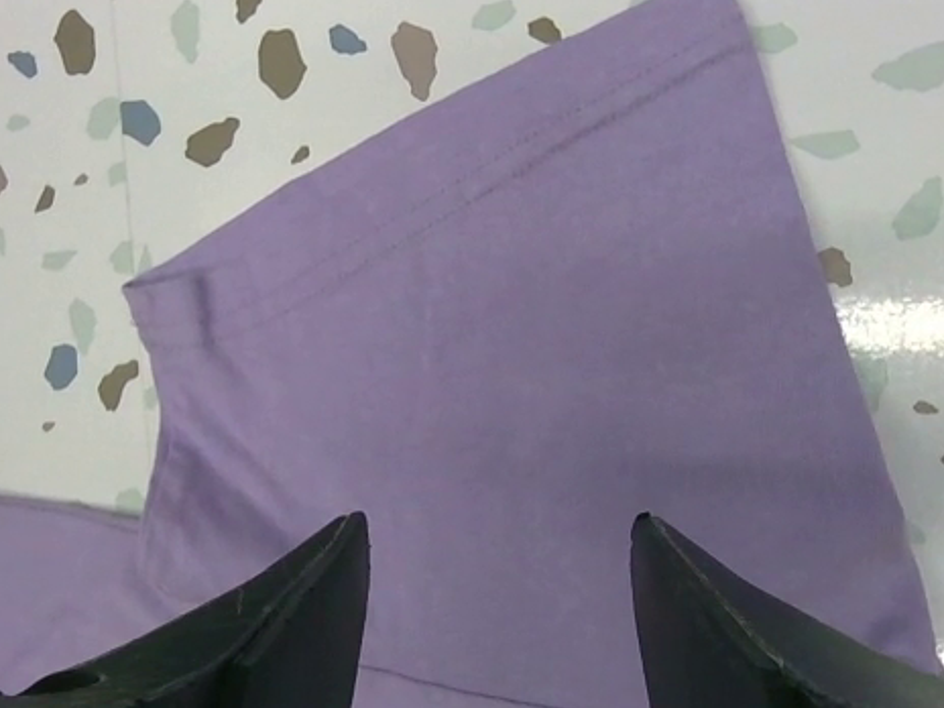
Quick check: fingertips to the lavender fabric at (532,324), along the approach axis, how far?
A) 17 centimeters
B) 8 centimeters
C) 78 centimeters
D) 36 centimeters
Answer:
B
